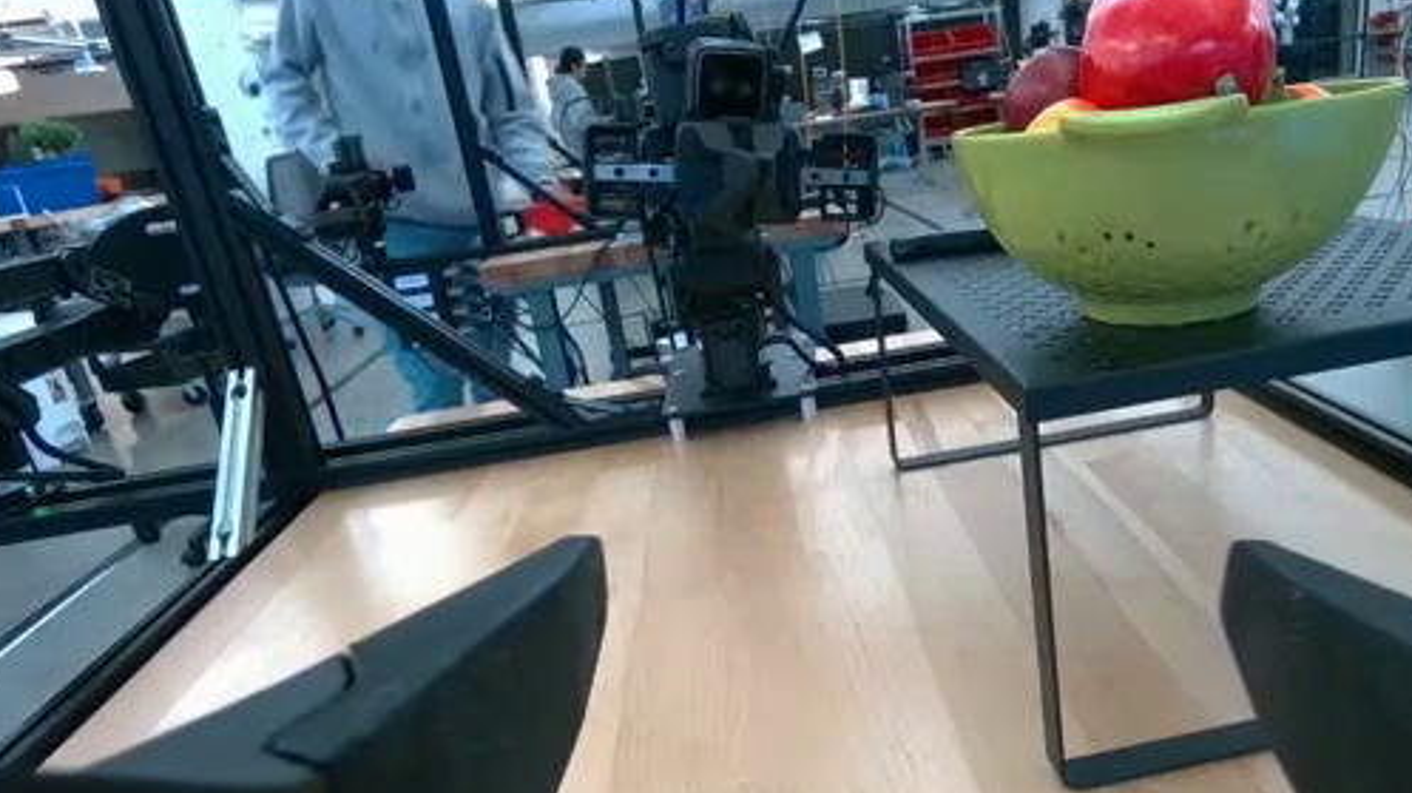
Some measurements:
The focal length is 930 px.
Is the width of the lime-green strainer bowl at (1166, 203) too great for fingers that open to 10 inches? nope
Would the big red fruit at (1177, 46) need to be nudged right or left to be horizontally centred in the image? left
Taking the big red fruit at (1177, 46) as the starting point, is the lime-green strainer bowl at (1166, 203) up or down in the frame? down
